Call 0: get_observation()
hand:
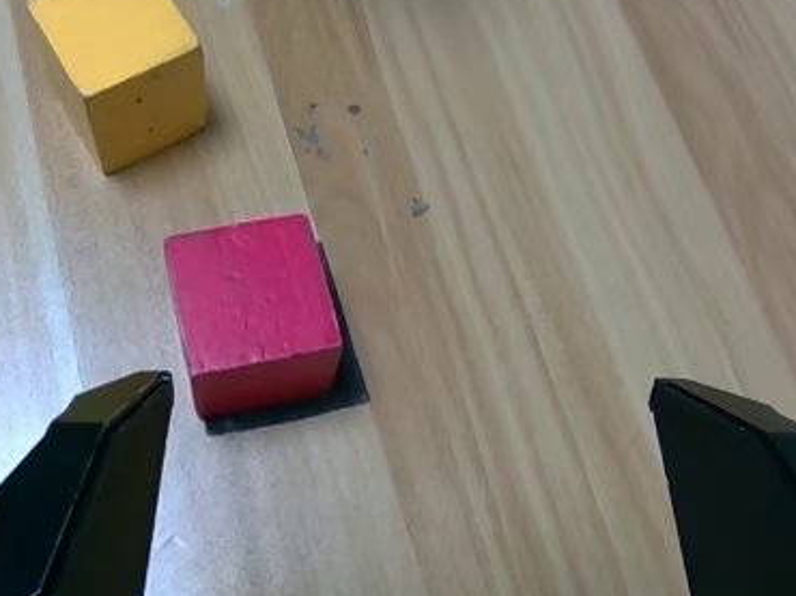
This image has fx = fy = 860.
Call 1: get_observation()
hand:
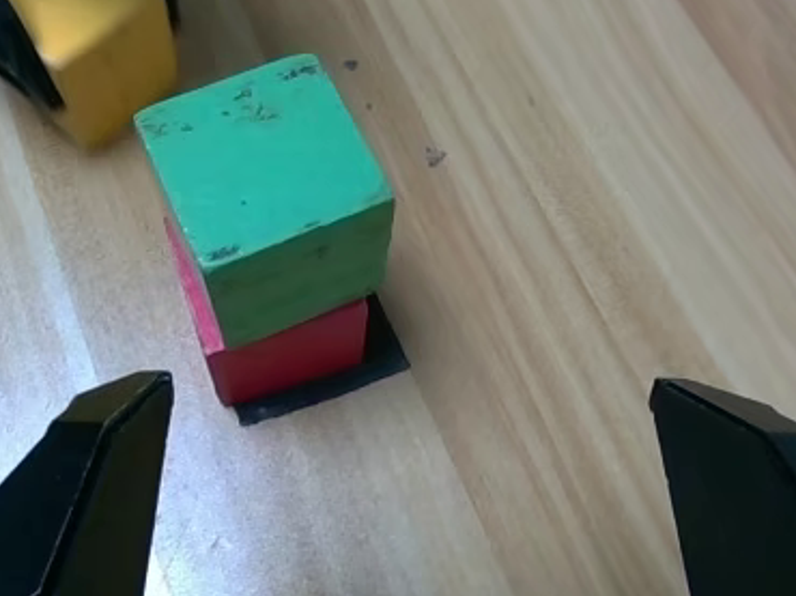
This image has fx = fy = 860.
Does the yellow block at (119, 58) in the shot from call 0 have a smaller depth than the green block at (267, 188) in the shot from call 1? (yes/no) No
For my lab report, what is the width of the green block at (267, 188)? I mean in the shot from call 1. 39 mm
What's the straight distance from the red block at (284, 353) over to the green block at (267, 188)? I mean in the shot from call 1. 56 mm
